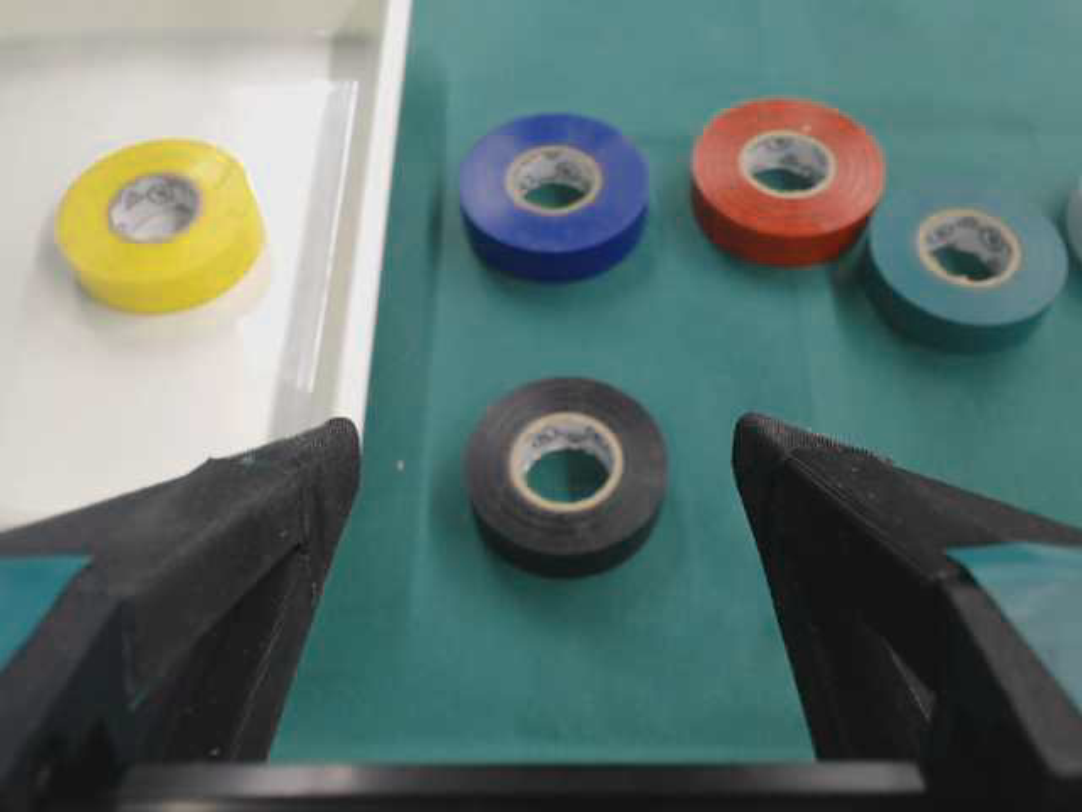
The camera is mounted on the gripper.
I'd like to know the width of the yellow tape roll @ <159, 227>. Just about 2.8 inches.
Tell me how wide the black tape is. Something like 2.5 inches.
